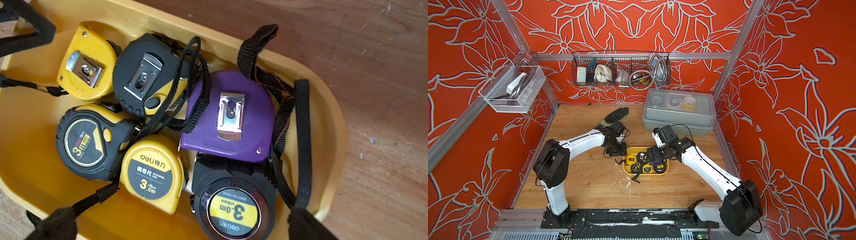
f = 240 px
fingers to the rounded yellow tape measure located at <151, 171> forward along the tool axis - 78 millimetres.
fingers to the round black tape measure located at <234, 211> forward along the tool axis - 49 millimetres.
fingers to the purple tape measure located at <229, 114> forward along the tool axis - 81 millimetres.
